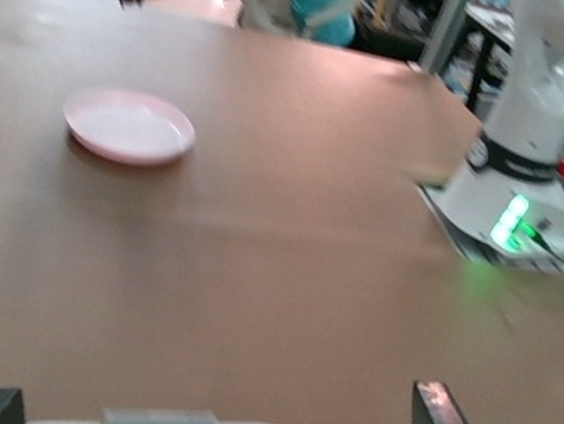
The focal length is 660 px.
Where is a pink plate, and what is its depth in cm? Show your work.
Pixel: (129, 125)
Edge pixels: (64, 116), (194, 138)
Size in the image = sqrt((194 - 64)**2 + (138 - 116)**2) = 132 px
Real size ~ 19.2 cm
Depth = focal length * real size / size in the image = 660 * 19.2 / 132 = 96.0 cm
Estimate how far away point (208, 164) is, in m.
0.97
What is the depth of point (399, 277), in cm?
85.1
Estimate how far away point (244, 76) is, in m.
1.30
